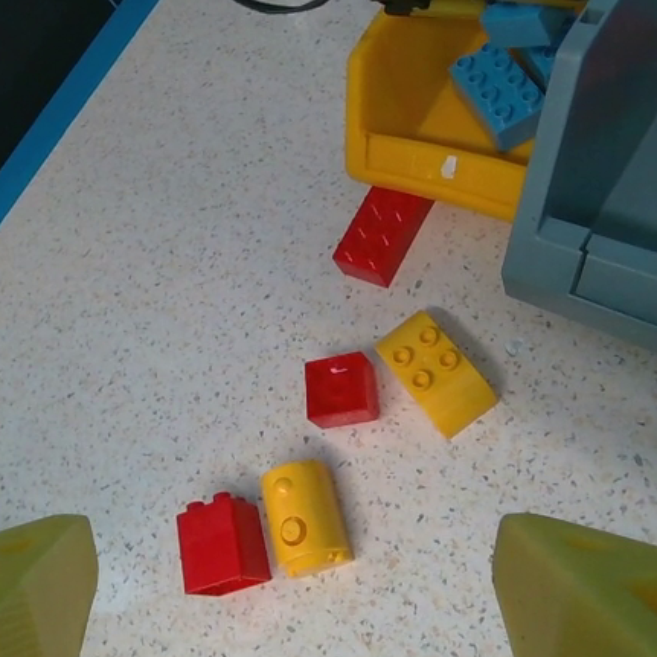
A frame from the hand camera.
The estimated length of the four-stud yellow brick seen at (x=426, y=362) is 6 cm.
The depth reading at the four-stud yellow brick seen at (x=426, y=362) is 29 cm.
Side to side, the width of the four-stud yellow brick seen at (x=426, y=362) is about 3 cm.
